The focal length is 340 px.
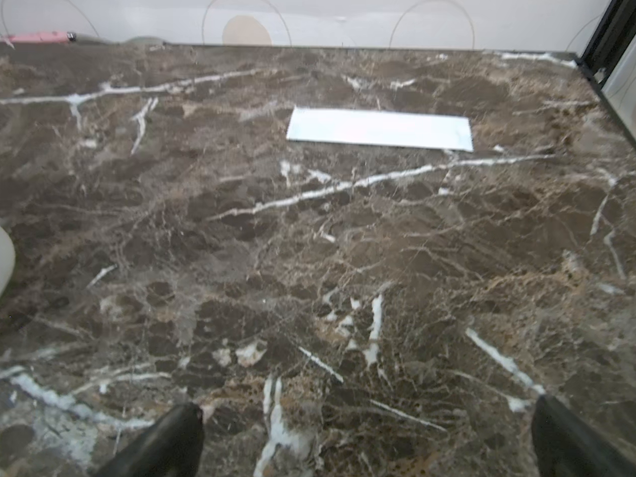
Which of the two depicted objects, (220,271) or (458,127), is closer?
(220,271)

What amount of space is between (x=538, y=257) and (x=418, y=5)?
0.999ft

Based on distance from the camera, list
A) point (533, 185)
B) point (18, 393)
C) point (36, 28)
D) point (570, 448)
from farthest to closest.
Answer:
point (36, 28) → point (533, 185) → point (18, 393) → point (570, 448)

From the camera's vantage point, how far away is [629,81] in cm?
33.7

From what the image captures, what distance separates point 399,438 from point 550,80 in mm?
349

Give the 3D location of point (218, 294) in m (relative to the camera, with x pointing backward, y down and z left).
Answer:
(-0.218, 0.031, 0.058)

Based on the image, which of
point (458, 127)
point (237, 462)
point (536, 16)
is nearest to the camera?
point (237, 462)

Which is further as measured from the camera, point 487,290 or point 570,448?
point 487,290

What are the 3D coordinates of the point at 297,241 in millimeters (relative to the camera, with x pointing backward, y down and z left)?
(-234, 2, 12)

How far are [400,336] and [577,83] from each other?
31.7cm

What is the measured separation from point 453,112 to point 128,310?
0.949 ft

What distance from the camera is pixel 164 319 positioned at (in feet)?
0.698

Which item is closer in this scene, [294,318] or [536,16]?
[294,318]

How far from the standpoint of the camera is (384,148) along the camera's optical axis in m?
0.278

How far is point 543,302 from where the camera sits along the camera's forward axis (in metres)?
0.194

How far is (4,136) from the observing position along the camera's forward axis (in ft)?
1.028

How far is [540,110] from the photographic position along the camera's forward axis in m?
0.290

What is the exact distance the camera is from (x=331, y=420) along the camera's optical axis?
6.87 inches

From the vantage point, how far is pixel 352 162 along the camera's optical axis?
0.271m

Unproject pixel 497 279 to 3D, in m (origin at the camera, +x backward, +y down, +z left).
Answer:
(-0.205, 0.024, -0.116)

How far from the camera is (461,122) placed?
287mm

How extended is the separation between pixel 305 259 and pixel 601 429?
0.601 ft

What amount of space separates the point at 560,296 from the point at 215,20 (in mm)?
436
